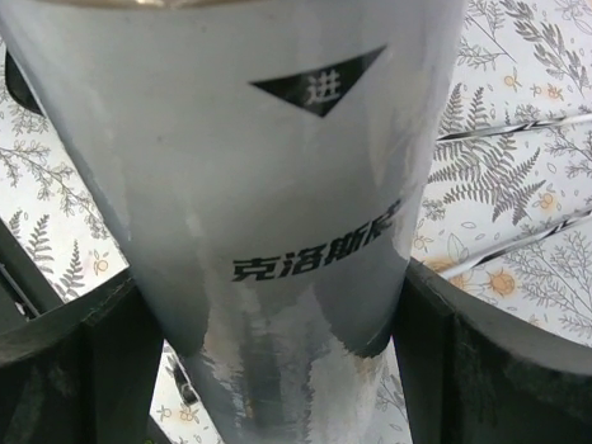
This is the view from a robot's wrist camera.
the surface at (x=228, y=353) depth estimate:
10 cm
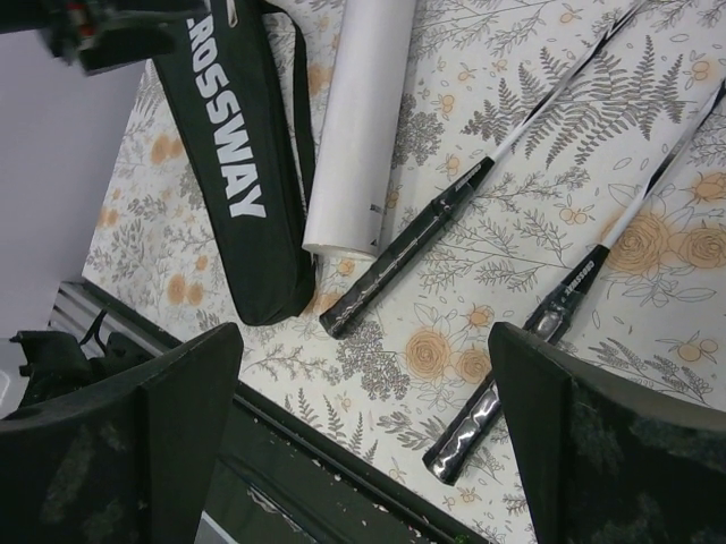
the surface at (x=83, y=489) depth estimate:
7 cm
